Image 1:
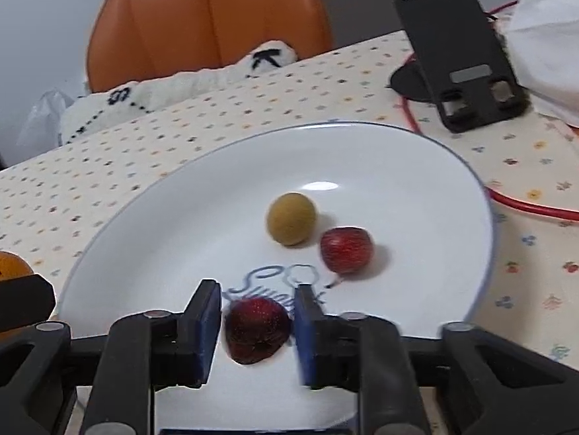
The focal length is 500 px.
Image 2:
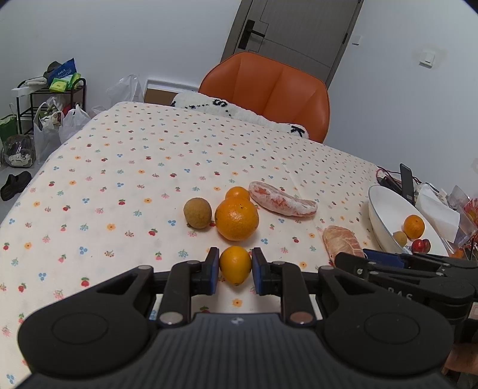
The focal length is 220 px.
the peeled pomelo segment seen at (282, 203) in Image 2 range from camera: 0.24 metres
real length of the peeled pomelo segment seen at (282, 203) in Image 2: 0.08 metres
